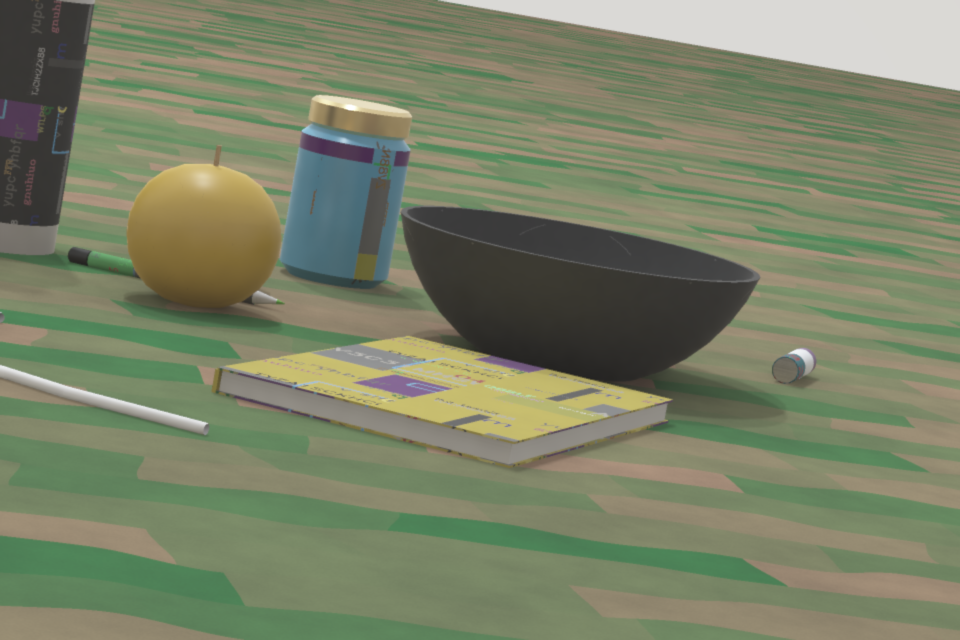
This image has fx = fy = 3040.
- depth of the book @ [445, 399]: 1.27 m.
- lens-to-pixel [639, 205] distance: 2.43 m.
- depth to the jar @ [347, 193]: 1.62 m.
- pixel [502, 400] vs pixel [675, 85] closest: Pixel [502, 400].
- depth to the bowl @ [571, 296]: 1.42 m.
